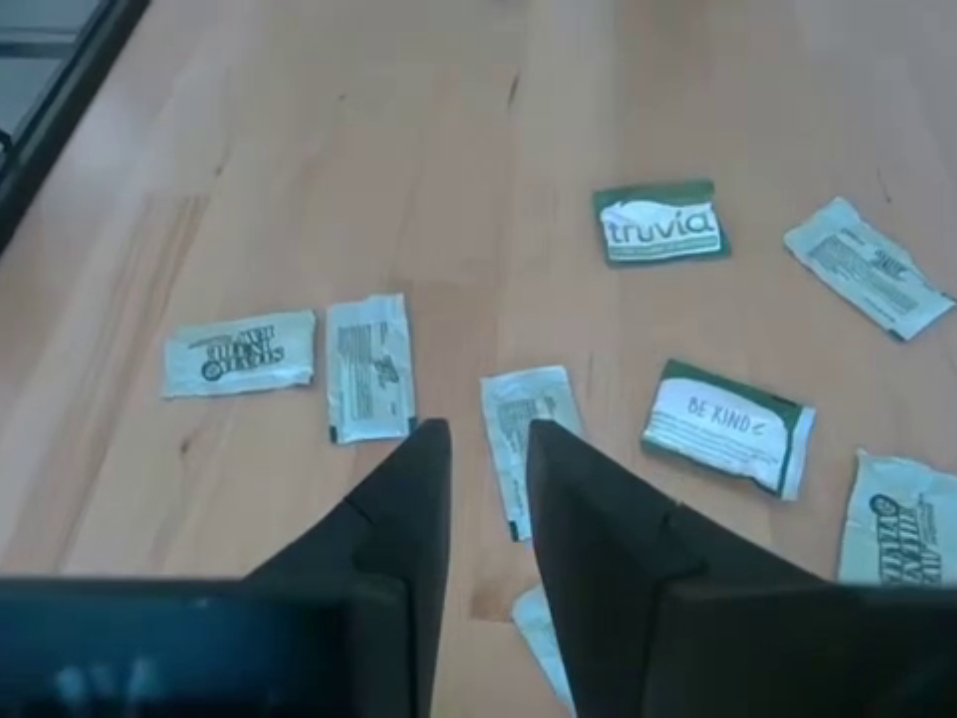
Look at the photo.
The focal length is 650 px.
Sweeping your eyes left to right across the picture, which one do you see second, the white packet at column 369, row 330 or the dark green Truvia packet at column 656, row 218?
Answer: the dark green Truvia packet
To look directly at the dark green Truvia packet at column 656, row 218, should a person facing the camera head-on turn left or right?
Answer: left
